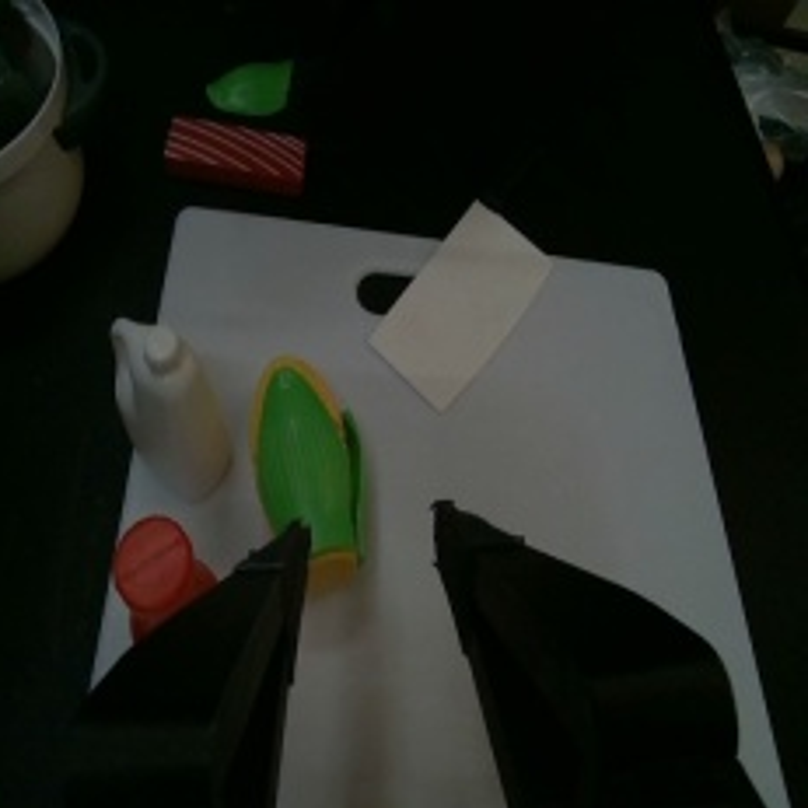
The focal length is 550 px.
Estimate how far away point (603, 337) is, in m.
0.28
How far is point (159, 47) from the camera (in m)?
0.32
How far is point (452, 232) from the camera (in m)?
0.29
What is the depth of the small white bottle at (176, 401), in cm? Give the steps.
Physical size ≈ 3.3 cm
Opposite edges: (124, 424), (210, 387)
Apparent size = √((210 - 124)² + (424 - 387)²) = 94 px
Depth = focal length · physical size / apparent size = 550 · 3.3 / 94 = 19.3 cm
